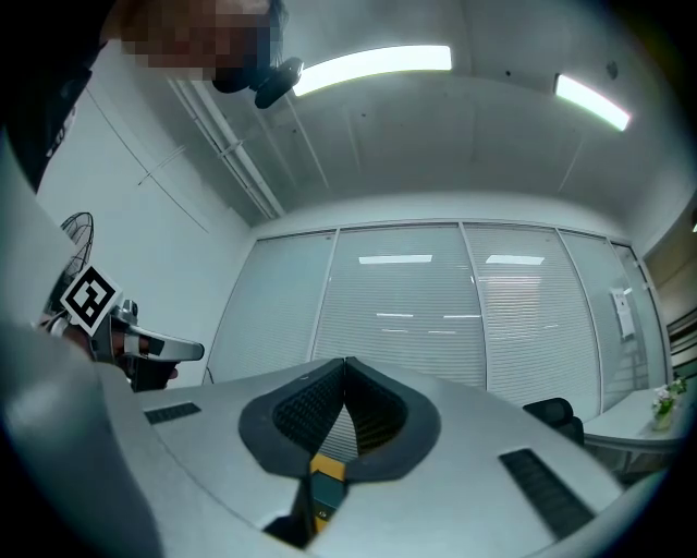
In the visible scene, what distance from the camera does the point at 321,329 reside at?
1136 millimetres

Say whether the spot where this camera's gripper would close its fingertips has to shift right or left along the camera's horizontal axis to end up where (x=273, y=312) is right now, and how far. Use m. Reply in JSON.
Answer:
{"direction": "left", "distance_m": 0.614}

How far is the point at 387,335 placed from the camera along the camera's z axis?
99.6cm

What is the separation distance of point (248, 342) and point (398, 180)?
234.4 cm

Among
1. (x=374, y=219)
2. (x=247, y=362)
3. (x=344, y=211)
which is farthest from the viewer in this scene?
(x=344, y=211)

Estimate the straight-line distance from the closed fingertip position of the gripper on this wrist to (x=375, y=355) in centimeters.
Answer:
96.5

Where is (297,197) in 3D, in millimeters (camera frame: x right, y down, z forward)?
(-713, -1160, 2228)

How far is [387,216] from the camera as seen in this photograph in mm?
1515

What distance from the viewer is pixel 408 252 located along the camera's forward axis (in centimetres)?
125.6

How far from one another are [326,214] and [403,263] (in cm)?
107.7

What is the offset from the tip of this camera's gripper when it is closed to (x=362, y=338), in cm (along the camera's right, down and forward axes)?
(10.8, 34.5, 92.1)

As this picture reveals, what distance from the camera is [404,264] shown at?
3.981 feet

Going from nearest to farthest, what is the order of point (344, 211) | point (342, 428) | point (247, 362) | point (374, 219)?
point (342, 428)
point (247, 362)
point (374, 219)
point (344, 211)

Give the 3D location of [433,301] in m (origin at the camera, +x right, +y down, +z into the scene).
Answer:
(0.578, 0.161, 1.010)

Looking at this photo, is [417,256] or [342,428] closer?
[342,428]

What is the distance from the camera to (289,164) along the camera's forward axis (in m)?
2.04

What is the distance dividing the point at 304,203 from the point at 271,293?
1.32m

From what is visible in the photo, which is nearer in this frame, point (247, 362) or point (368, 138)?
point (247, 362)

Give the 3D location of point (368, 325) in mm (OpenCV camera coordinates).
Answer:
(146, 321, 1062)

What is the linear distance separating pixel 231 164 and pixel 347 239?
155.9 cm

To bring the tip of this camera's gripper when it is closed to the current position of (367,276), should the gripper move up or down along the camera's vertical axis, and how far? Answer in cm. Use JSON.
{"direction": "up", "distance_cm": 5.8}

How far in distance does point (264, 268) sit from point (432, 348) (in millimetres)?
1681

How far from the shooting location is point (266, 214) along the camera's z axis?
205.6 cm

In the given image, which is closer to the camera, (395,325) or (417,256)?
(395,325)

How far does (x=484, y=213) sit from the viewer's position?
1225 mm

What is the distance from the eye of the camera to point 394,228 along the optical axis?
1427 mm

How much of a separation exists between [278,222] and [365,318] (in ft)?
5.58
